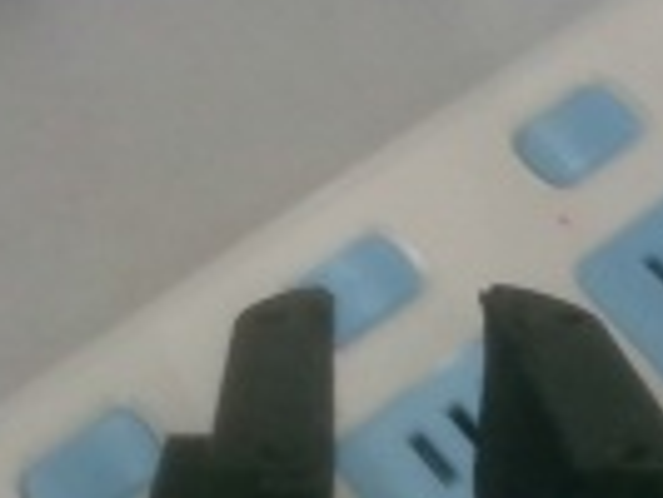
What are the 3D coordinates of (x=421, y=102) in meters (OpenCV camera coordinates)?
(0.016, -0.027, 0.199)

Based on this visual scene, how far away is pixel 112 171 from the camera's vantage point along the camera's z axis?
192mm

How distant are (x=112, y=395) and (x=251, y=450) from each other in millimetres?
68

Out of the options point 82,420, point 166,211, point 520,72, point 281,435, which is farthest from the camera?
point 166,211

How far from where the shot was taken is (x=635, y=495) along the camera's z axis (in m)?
0.072

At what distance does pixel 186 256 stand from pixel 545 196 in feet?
0.206

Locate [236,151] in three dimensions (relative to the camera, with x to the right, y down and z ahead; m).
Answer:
(-0.017, -0.017, 0.194)

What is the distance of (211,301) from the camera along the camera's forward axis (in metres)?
0.148

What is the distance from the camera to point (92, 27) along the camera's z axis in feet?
0.673

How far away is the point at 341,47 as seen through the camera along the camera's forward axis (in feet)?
0.670

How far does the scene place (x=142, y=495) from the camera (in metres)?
0.135

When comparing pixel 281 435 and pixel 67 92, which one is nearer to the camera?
pixel 281 435

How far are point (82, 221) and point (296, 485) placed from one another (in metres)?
0.122

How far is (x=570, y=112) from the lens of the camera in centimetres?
16.3

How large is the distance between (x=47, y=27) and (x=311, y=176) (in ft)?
0.194

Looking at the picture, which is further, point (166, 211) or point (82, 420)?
point (166, 211)

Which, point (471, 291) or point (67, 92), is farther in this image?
point (67, 92)

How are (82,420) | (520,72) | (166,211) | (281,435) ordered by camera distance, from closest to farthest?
(281,435)
(82,420)
(520,72)
(166,211)

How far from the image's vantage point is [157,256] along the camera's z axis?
0.185 meters

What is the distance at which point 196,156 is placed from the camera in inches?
7.61

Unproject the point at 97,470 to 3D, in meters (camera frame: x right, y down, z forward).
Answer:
(-0.030, 0.028, 0.137)

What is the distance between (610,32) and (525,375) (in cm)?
9.8

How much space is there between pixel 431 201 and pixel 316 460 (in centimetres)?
8.3
